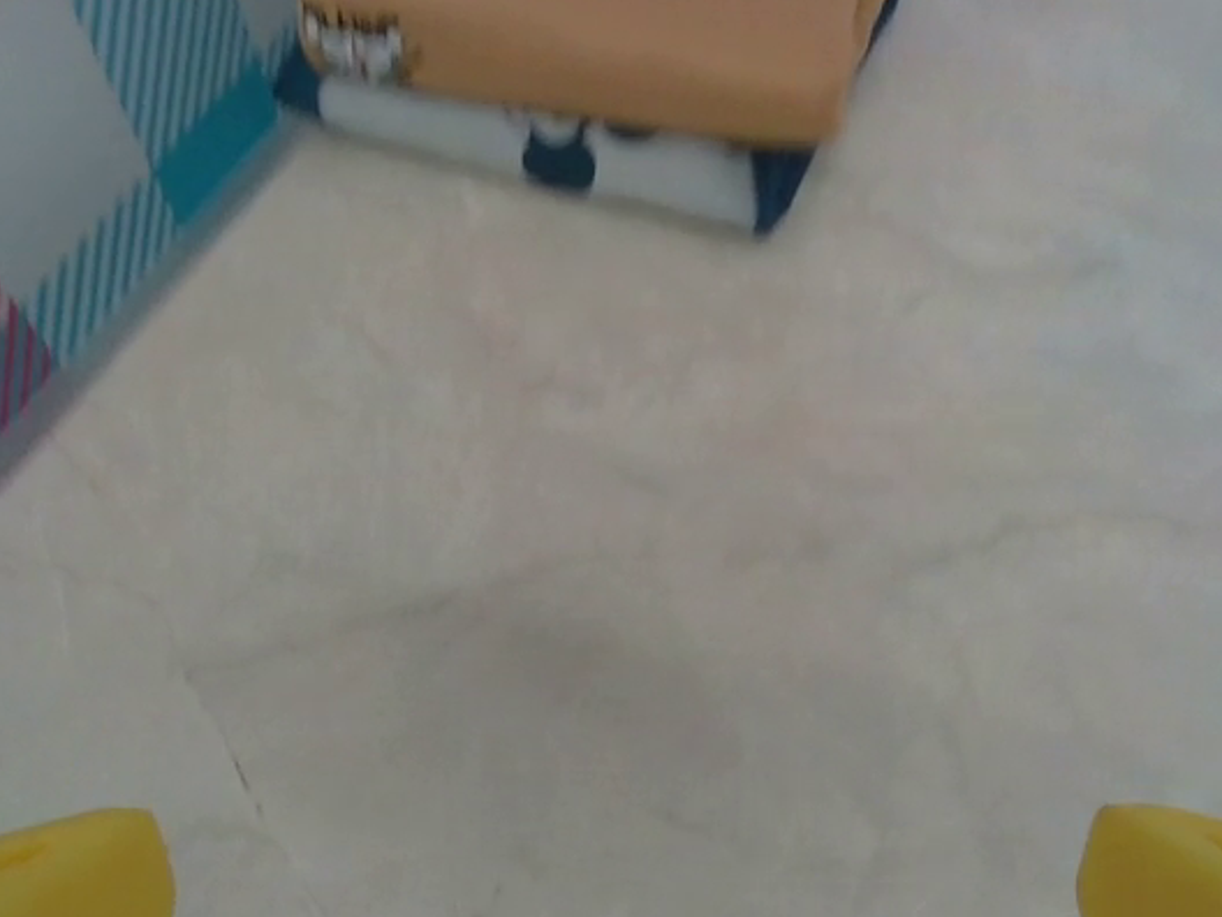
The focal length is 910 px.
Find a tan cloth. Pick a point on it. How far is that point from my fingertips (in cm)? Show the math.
Where the fingertips would meet: at (623, 858), depth: about 9.3 cm
Tan cloth: at (718, 47), depth: about 30.6 cm
Forward = object depth - fingertip depth = 30.6 - 9.3 = 21.3 cm
Right of the fingertips: about 3.4 cm
Down from the fingertips: about -19.3 cm
Straight-line distance = sqrt(forward^2 + right^2 + down^2) = sqrt(21.3^2 + 3.4^2 + (-19.3)^2) = 28.9 cm
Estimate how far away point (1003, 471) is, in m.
0.291
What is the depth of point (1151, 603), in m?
0.267
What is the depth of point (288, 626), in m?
0.262
